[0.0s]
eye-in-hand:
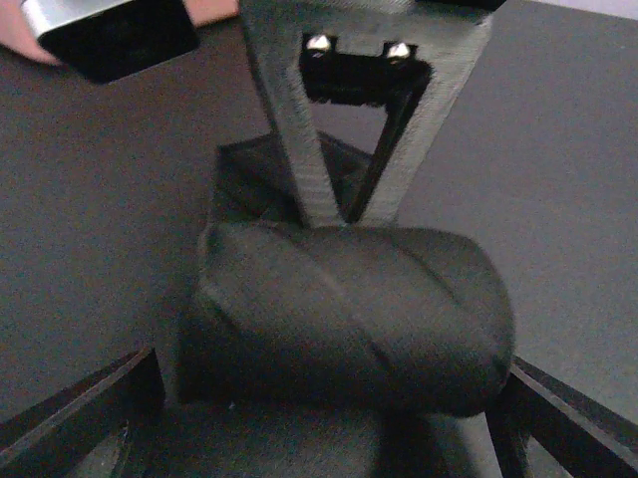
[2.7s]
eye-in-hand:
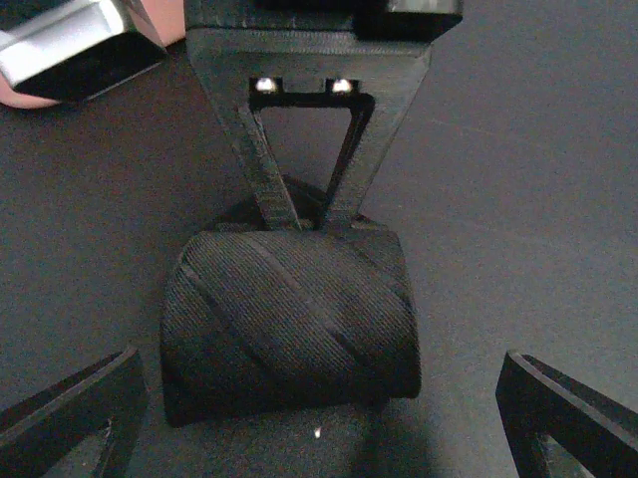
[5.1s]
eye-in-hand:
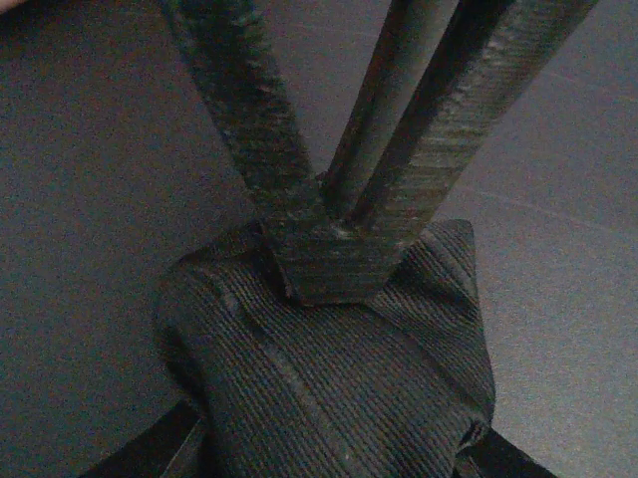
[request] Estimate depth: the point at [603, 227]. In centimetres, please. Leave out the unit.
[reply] 12.5
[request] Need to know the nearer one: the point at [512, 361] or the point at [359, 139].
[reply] point at [359, 139]
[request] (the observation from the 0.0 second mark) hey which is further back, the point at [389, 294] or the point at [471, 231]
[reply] point at [471, 231]
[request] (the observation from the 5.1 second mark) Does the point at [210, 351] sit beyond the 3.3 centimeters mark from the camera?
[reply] yes
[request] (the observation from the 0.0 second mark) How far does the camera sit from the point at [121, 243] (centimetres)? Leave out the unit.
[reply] 13.8
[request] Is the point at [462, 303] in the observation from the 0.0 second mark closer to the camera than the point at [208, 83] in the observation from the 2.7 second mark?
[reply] yes
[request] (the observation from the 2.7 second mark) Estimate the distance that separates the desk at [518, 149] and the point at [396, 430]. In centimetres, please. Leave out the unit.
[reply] 15.7
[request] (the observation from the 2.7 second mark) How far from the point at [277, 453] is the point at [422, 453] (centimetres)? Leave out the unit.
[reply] 4.2
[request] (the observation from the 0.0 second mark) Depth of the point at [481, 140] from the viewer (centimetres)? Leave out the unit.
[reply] 21.1
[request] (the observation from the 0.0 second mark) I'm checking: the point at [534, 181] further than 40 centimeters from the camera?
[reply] no
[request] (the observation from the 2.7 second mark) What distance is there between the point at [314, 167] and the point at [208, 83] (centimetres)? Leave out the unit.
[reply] 9.1
